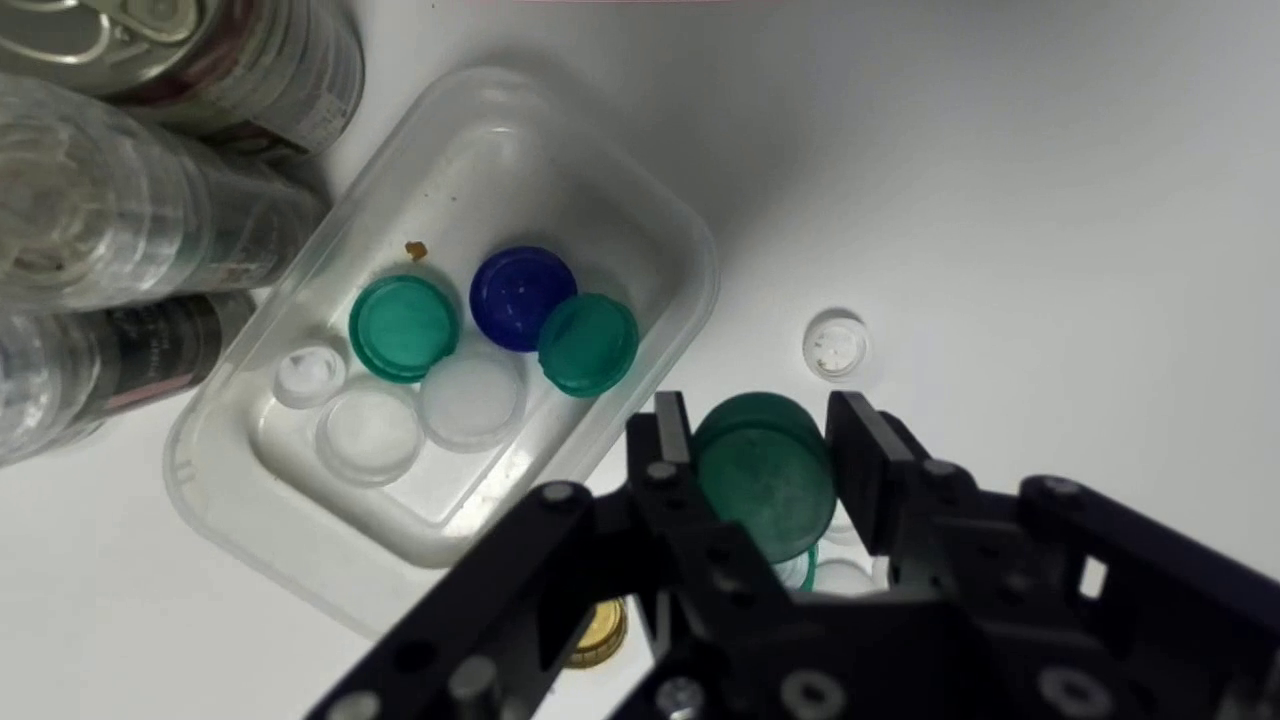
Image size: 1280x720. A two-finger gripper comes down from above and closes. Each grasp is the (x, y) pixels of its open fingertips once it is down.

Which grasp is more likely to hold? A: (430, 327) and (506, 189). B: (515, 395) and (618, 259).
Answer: B

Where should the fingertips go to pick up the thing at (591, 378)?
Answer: [[510, 382], [599, 255]]

